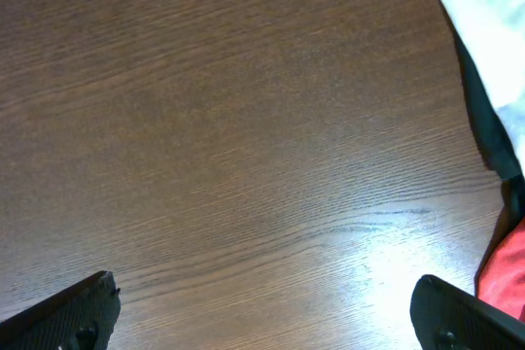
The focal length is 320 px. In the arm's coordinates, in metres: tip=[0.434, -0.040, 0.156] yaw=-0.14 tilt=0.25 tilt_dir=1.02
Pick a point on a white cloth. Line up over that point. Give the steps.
White cloth: pixel (518, 33)
Spot straight below the gripper: (244, 176)
Gap right in the picture ≈ 0.196 m
Gap up in the picture ≈ 0.107 m
Picture right, in the arm's axes = (cos(yaw), sin(yaw)) = (cos(-0.14), sin(-0.14)) = (0.990, -0.140)
Picture up, in the arm's axes = (-sin(yaw), cos(yaw)) = (0.140, 0.990)
Move = gap right × picture right + gap up × picture up = 0.196 × (0.990, -0.140) + 0.107 × (0.140, 0.990) = (0.209, 0.078) m
Goal = tip + move = (0.434, -0.040) + (0.209, 0.078) = (0.643, 0.038) m
Length of the move = √(0.209² + 0.078²) = 0.223 m
Lined up to begin with (within 0.02 m)? 0.223 ≥ 0.02, so no
